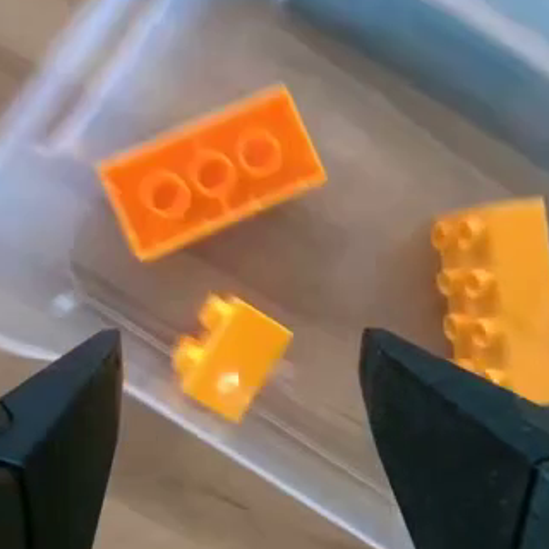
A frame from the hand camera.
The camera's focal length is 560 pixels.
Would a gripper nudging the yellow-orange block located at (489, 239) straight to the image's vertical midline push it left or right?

left

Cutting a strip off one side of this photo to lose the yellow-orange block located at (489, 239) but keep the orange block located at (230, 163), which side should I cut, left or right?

right

